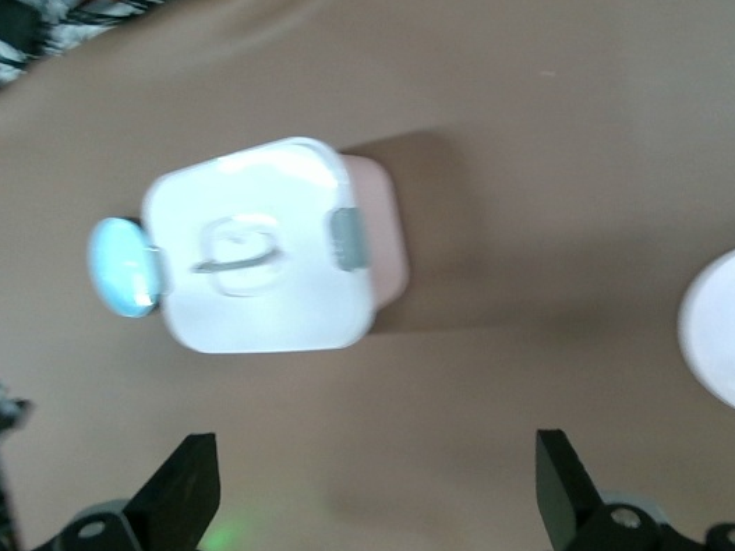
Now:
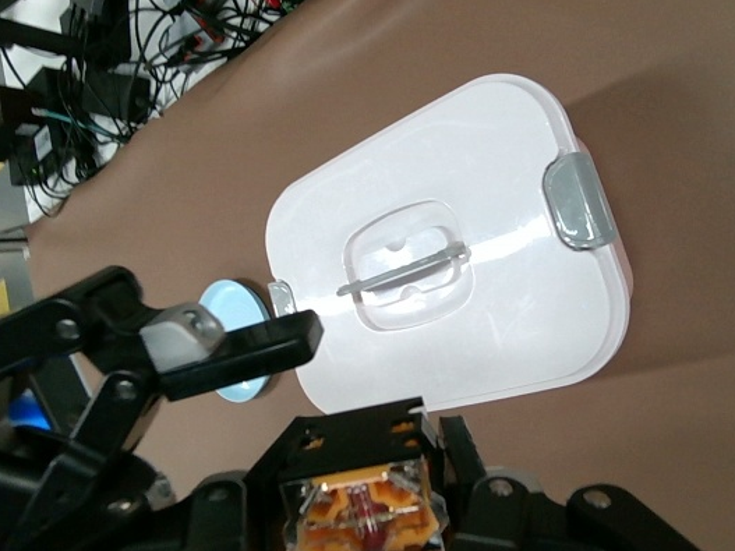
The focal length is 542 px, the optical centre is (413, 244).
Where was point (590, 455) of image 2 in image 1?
[372, 382]
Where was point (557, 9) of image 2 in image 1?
[382, 64]
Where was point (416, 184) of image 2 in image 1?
[252, 201]
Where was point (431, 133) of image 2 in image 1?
[263, 168]
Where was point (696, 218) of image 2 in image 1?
[450, 239]
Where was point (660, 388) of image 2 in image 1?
[417, 345]
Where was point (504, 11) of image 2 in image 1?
[346, 54]
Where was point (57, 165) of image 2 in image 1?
out of view
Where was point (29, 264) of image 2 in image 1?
out of view
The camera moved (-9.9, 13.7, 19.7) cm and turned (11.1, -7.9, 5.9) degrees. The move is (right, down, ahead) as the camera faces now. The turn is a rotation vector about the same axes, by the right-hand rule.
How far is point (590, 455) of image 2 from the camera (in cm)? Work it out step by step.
Match in image 1: (372, 382)
Lens distortion: small
Corrected for the turn = (372, 382) rotated by (-11.1, 7.9, -5.9) degrees = (468, 501)
Shift in x = 468 − 590 = -122 px
Pixels from centre = 468 − 413 = 55 px
Depth = (focal length × move right − pixels from centre × move ahead) ÷ shift = (542 × (-9.9) − 55 × 19.7) ÷ (-122) = (-5365.8 − 1083.5) ÷ (-122) = -6449.3 ÷ (-122) = 52.9 cm
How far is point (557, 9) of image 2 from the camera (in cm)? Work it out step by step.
Match in image 1: (382, 64)
Lens distortion: small
Corrected for the turn = (382, 64) rotated by (-11.1, 7.9, -5.9) degrees = (444, 175)
Shift in y = 175 − 9 = 166 px
Pixels from centre = 175 − 244 = -69 px
Depth = (focal length × move down − pixels from centre × move ahead) ÷ shift = (542 × 13.7 − (-69) × 19.7) ÷ 166 = (7425.4 − (-1359.3)) ÷ 166 = 8784.7 ÷ 166 = 52.9 cm
